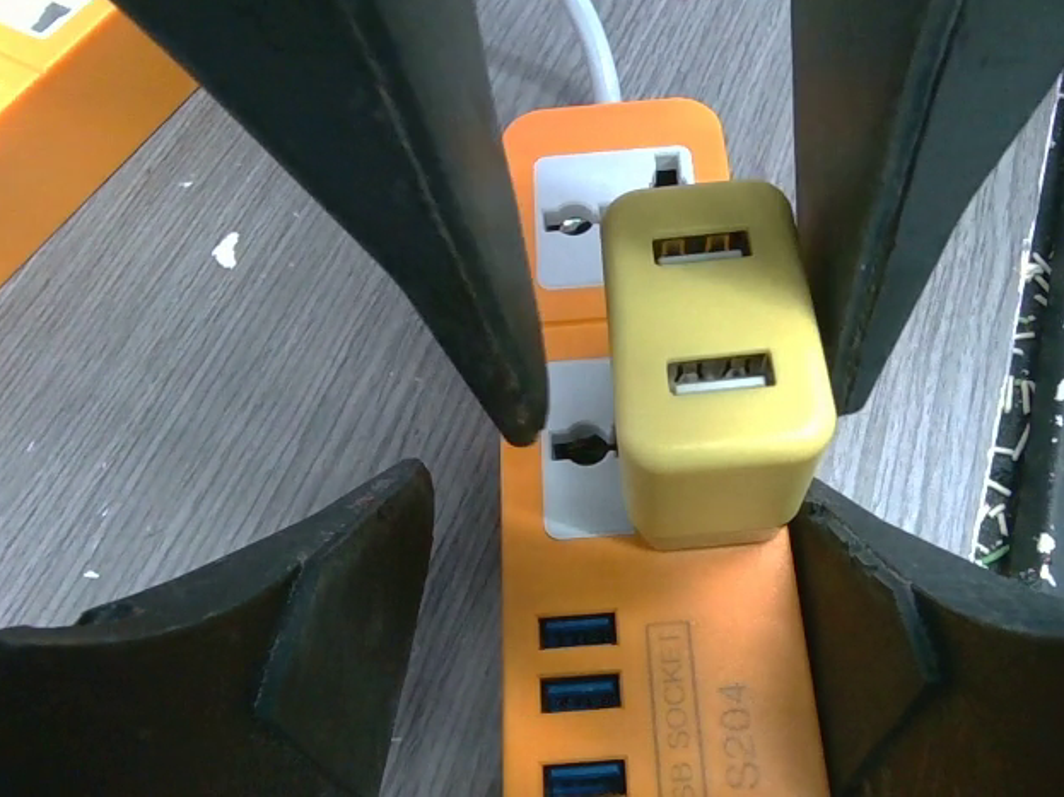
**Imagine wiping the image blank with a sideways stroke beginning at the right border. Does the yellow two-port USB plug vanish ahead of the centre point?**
Yes.

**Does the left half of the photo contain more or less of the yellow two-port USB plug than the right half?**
Less.

